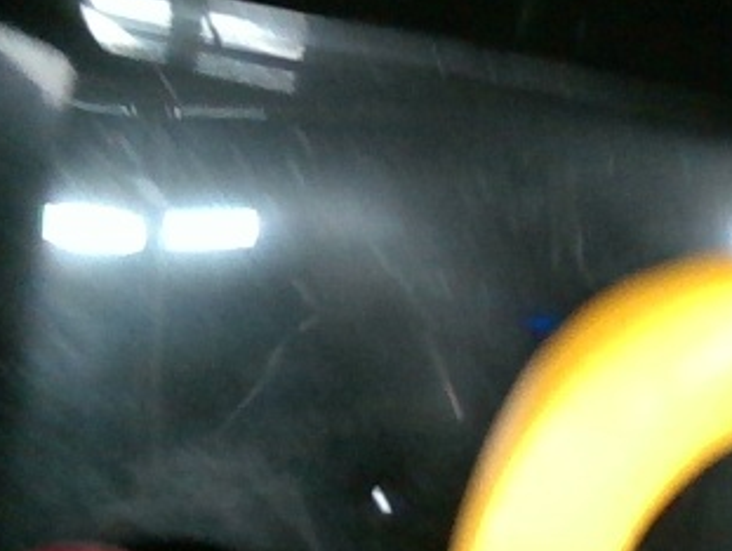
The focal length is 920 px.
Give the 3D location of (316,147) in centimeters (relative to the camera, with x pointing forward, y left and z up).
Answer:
(21.7, 1.1, 2.9)

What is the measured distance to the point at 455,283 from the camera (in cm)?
21.0

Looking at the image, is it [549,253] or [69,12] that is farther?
[69,12]

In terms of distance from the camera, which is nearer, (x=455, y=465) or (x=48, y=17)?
(x=455, y=465)

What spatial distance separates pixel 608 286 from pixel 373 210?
0.186ft

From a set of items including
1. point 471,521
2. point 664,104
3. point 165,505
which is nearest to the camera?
point 471,521

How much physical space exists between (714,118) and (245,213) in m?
0.110

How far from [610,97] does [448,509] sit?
0.333 feet

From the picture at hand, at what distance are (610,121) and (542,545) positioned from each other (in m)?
0.098

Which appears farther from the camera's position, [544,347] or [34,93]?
[34,93]

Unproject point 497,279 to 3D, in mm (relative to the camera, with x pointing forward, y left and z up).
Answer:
(208, -30, -1)

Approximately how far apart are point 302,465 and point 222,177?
2.73 inches

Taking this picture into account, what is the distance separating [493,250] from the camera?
20.8 cm

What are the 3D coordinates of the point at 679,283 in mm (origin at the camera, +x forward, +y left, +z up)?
(162, -58, -1)

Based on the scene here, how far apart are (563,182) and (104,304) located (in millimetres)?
112

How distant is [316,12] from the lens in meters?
0.217

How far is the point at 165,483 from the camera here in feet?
0.733

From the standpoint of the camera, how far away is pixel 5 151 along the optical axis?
0.234 m

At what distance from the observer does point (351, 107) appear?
0.707 ft

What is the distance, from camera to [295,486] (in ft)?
0.710

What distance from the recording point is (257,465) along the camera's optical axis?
218 millimetres

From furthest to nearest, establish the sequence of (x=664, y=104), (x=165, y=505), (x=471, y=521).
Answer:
(x=165, y=505) > (x=664, y=104) > (x=471, y=521)

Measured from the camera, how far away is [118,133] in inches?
8.96
